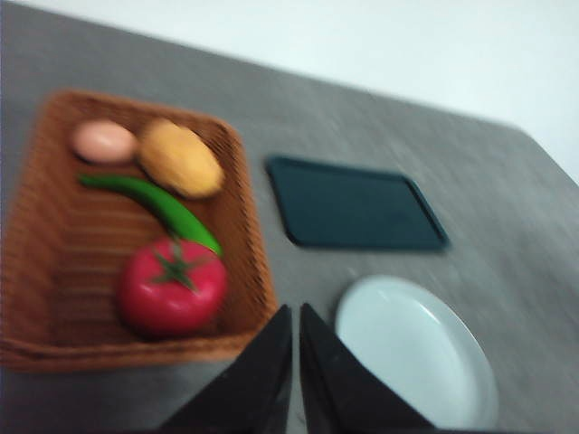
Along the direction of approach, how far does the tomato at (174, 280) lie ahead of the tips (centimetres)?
15.9 centimetres from the fingertips.
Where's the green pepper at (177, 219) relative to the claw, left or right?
Going by the photo, left.
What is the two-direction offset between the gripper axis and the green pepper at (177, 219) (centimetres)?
The sideways and vertical offset from the gripper's axis to the green pepper at (177, 219) is 11.3 centimetres to the left and 6.6 centimetres down.
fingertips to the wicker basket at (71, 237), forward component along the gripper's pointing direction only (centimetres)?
Around 23.0 centimetres forward.
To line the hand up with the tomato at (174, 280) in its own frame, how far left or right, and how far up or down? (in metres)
In the tool frame, pointing the fingers straight at the tomato at (174, 280) calls for a shift of 0.090 metres to the left and 0.077 metres down.
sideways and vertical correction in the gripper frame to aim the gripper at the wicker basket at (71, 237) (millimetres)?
It's 200 millimetres to the left and 73 millimetres down.
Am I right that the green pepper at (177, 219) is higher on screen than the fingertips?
Yes.
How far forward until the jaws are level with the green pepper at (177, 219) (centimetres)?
The green pepper at (177, 219): 25.7 centimetres.
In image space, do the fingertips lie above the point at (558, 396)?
Yes.
